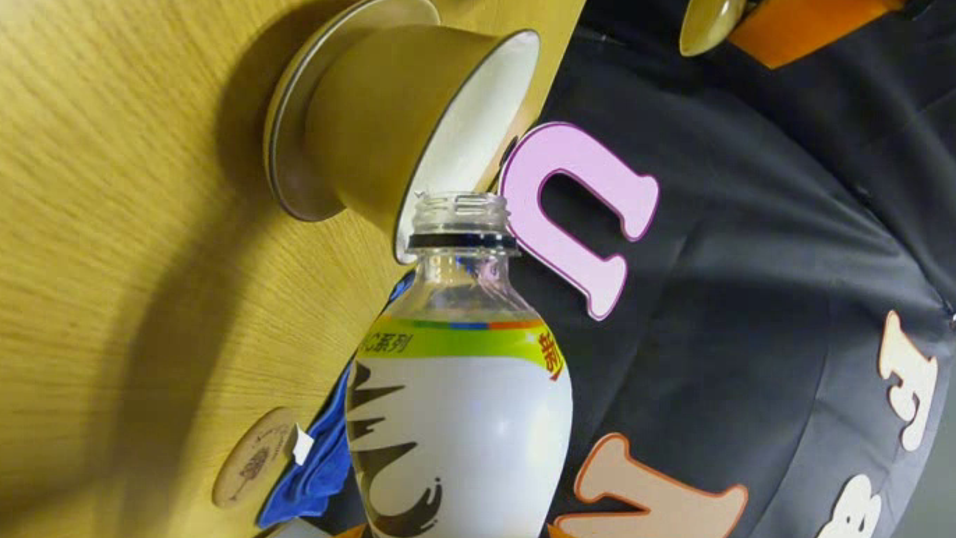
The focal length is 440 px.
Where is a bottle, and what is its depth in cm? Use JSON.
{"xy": [461, 379], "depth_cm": 9.7}
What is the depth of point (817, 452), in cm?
63.7
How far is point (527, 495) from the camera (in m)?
0.104
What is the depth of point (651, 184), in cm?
64.1
